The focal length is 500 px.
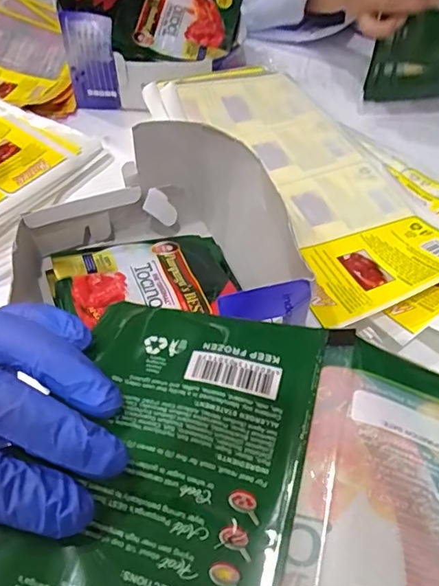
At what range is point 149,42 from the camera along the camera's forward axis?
643 millimetres

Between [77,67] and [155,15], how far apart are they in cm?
12.7

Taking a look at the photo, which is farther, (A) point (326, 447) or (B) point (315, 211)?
(B) point (315, 211)

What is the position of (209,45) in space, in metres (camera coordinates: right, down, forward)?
(-0.017, -0.304, 0.671)

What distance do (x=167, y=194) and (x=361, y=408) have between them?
35.4 cm

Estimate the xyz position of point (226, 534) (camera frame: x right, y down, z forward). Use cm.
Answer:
(0.2, 6.8, 13.5)

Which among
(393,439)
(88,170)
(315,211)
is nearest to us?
(393,439)

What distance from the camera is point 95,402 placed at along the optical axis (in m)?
0.148

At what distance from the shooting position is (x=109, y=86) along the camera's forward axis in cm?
63.0

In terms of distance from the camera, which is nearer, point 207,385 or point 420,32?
point 207,385

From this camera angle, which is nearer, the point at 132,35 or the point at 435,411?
the point at 435,411

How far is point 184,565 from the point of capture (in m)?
0.129

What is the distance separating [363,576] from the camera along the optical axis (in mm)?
127

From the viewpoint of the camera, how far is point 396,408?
161 millimetres

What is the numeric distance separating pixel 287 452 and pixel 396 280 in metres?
0.294

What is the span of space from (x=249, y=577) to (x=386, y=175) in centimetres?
46.0

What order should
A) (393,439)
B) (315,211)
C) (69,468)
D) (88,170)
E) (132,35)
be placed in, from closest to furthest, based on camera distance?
(69,468)
(393,439)
(315,211)
(88,170)
(132,35)

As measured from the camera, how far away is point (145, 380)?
0.168m

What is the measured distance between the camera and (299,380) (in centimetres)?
16.8

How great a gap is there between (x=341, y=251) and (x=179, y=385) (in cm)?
30.8

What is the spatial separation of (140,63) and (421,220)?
368mm

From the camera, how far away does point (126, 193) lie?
45.4 centimetres

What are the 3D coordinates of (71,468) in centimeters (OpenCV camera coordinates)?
(-4.1, 4.9, 13.3)
